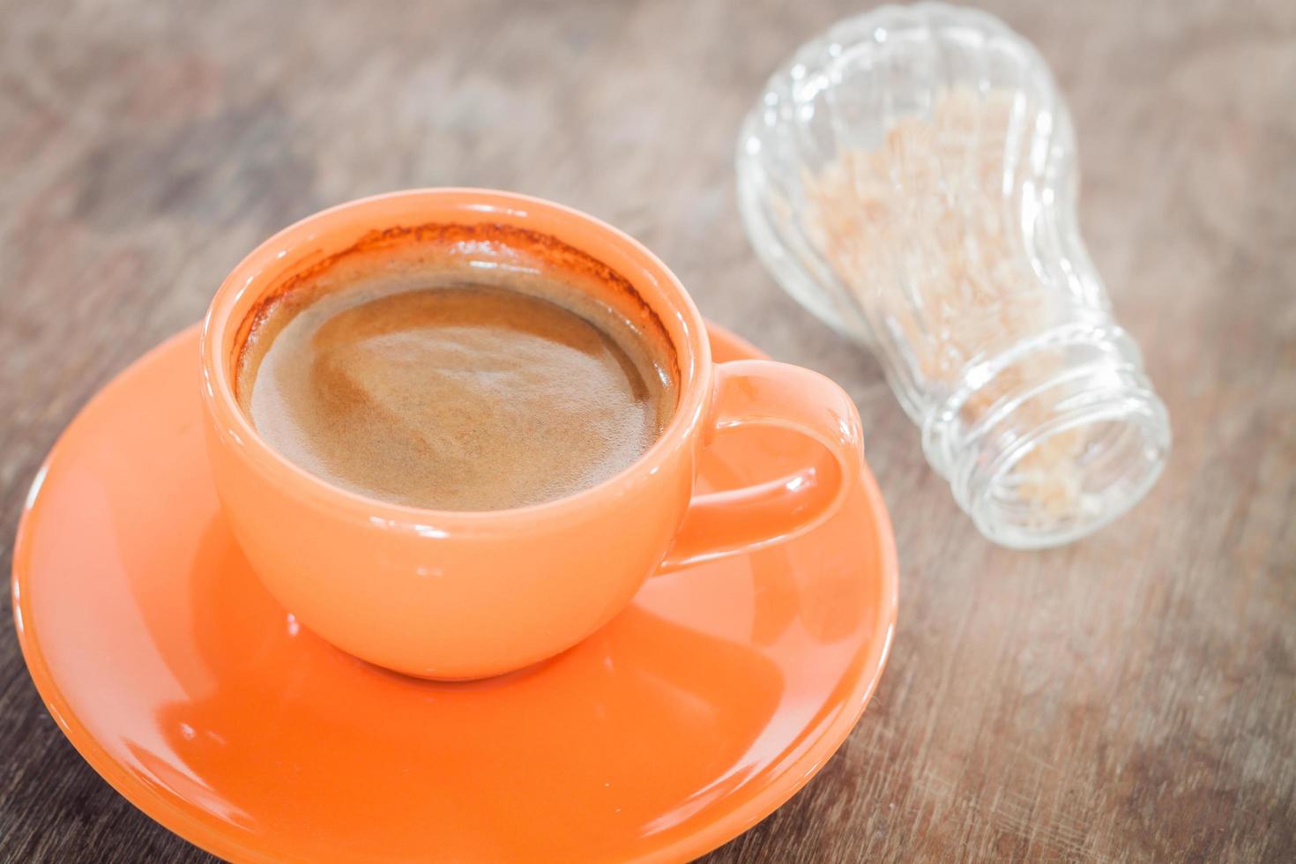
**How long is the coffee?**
7.1 centimetres

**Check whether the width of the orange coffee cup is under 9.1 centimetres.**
yes

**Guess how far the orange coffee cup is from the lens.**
28.1 centimetres

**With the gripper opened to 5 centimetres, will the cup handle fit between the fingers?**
yes

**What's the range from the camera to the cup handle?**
31.5 centimetres

